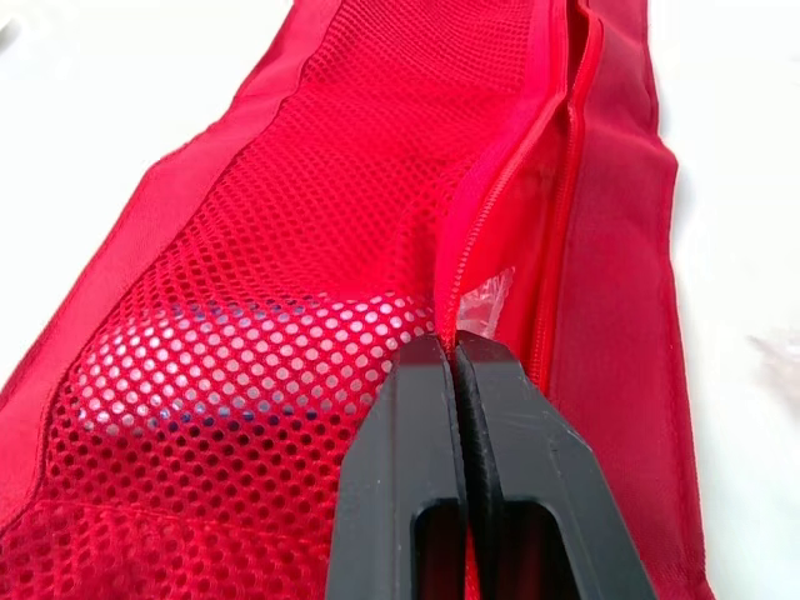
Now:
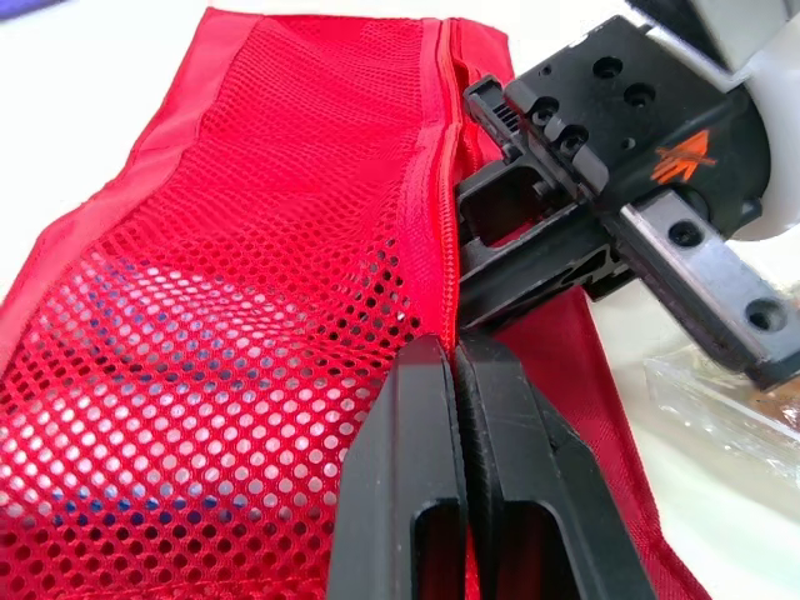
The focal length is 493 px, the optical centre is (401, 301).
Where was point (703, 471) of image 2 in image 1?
out of view
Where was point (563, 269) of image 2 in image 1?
moved
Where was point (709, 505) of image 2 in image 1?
out of view
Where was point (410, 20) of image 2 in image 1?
out of view
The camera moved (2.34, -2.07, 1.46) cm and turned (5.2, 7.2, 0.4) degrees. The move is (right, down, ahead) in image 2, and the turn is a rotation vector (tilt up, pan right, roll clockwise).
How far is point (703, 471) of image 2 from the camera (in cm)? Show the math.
Match in image 1: out of view, so can't triangulate
Estimated depth: about 12.6 cm
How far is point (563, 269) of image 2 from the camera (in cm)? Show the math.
Match in image 1: it moved, so can't triangulate
Estimated depth: about 11.0 cm
